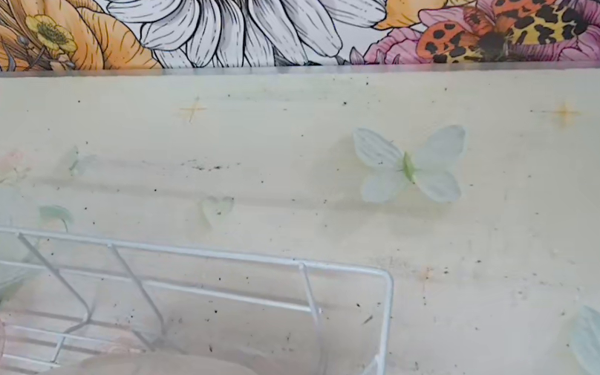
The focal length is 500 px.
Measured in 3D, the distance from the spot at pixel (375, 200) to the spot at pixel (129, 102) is 13 inches.
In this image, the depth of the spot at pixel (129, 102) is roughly 24 inches.
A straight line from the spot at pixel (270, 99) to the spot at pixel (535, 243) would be 12 inches long.
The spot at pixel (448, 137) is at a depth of 19 inches.
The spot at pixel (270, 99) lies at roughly 22 inches from the camera.
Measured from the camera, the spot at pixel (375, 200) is 18 inches away.
